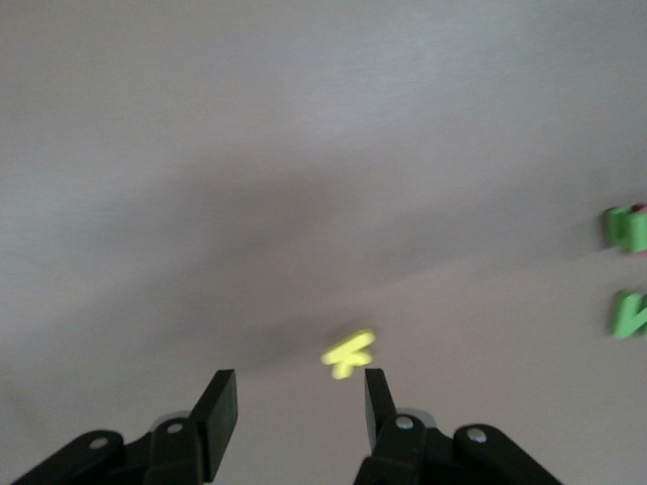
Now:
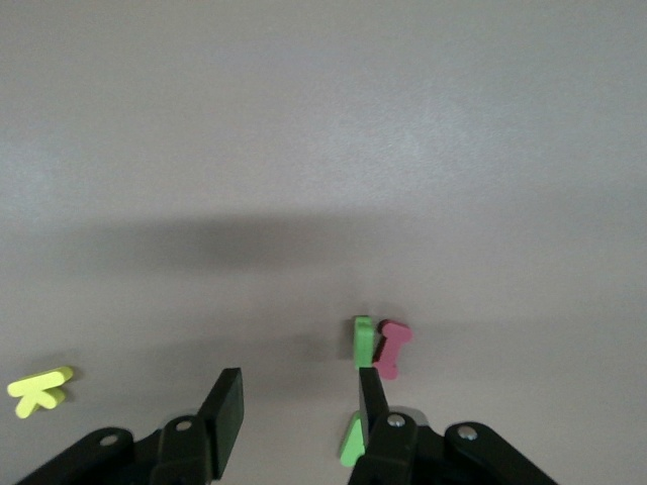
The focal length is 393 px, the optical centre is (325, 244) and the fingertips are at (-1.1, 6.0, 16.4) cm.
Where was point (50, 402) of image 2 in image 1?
[358, 361]
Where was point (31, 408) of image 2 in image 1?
[346, 369]
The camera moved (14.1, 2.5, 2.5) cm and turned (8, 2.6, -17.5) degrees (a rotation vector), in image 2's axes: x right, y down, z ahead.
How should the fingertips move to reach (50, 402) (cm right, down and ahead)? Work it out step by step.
Same point in image 1: (358, 361)
Lens distortion: small
With the camera's turn undone = (358, 361) rotated by (-8, -2.6, 17.5) degrees = (294, 425)
Parallax in x = 294 - 50 = 244 px
Pixels from centre = 294 - 325 = -31 px
Depth = (focal length * move right - pixels from centre * move ahead) / parallax = (393 * 14.1 - (-31) * 2.5) / 244 = (5541.3 - (-77.5)) / 244 = 5618.8 / 244 = 23.0 cm
Right of the camera: about -16.4 cm
Down from the camera: about 9.4 cm
Offset = (right, down, depth) - fingertips = (-16.4, 9.4, 23.0) - (-1.1, 6.0, 16.4) = (-15.3, 3.4, 6.6) cm
If I closed now, would that point be between the fingertips? no
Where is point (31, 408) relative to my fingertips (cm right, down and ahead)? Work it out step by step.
Same point in image 1: (346, 369)
Lens distortion: small
With the camera's turn undone = (346, 369) rotated by (-8, -2.6, 17.5) degrees = (280, 430)
Parallax in x = 280 - 31 = 249 px
Pixels from centre = 280 - 325 = -45 px
Depth = (focal length * move right - pixels from centre * move ahead) / parallax = (393 * 14.1 - (-45) * 2.5) / 249 = (5541.3 - (-112.5)) / 249 = 5653.8 / 249 = 22.7 cm
Right of the camera: about -17.2 cm
Down from the camera: about 9.6 cm
Offset = (right, down, depth) - fingertips = (-17.2, 9.6, 22.7) - (-1.1, 6.0, 16.4) = (-16.1, 3.6, 6.3) cm
If I closed now, would that point be between the fingertips? no
